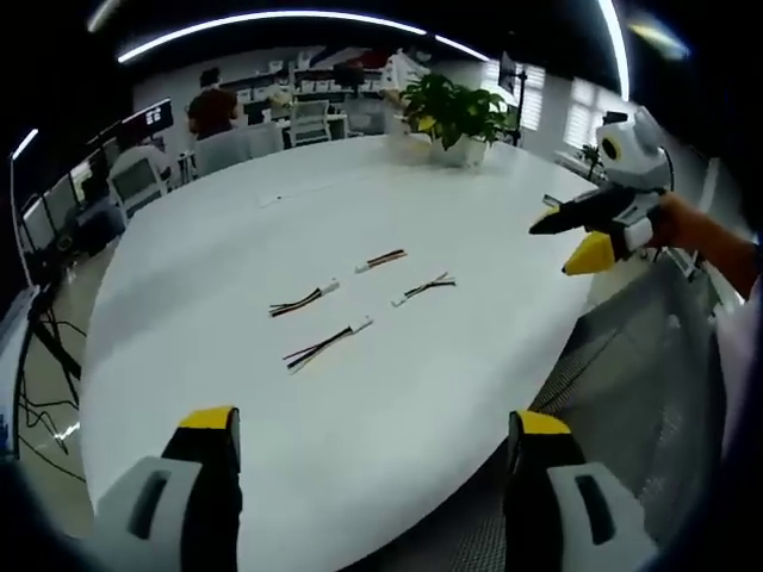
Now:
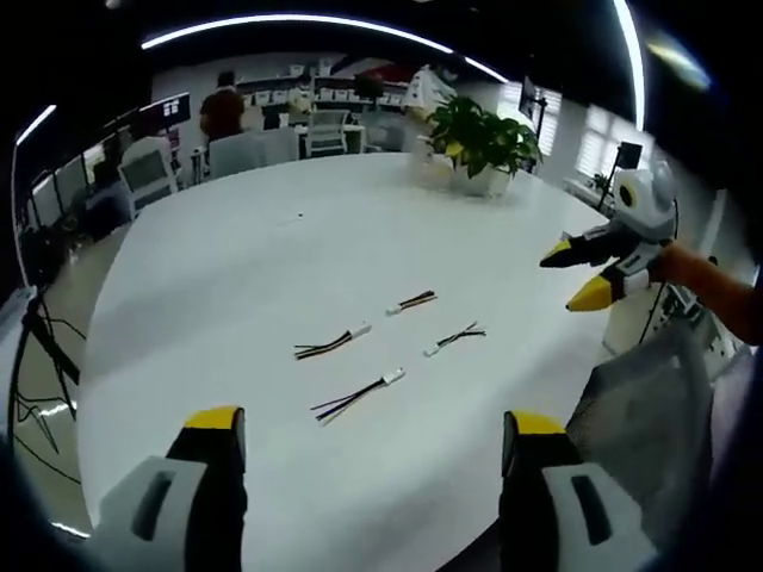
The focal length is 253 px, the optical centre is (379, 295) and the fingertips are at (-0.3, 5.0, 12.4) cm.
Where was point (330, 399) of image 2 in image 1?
[301, 348]
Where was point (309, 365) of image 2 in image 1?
[282, 320]
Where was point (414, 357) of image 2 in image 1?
[381, 307]
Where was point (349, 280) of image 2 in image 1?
[322, 246]
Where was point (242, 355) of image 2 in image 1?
[225, 320]
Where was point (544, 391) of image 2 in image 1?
[525, 343]
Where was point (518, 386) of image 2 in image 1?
[492, 335]
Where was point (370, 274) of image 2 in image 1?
[342, 240]
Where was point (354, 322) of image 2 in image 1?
[324, 280]
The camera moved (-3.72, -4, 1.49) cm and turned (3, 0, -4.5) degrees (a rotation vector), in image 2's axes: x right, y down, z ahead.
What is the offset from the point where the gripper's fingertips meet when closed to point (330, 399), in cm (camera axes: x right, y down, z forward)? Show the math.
Match in image 1: (301, 348)
Lens distortion: too large to triangulate
Depth ≈ 22.5 cm
Right of the camera ≈ -4.7 cm
Down from the camera ≈ 10.0 cm
From the fingertips = (right, down, depth) - fingertips = (-4.7, 10.0, 22.5) - (-0.3, 5.0, 12.4) = (-4.4, 5.0, 10.1) cm
Would the fingertips close on that exact spot? no
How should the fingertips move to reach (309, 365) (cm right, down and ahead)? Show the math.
Match in image 1: (282, 320)
Lens distortion: too large to triangulate
Depth ≈ 25.1 cm
Right of the camera ≈ -7.4 cm
Down from the camera ≈ 7.3 cm
From the fingertips = (right, down, depth) - fingertips = (-7.4, 7.3, 25.1) - (-0.3, 5.0, 12.4) = (-7.1, 2.3, 12.7) cm
Would the fingertips close on that exact spot? no
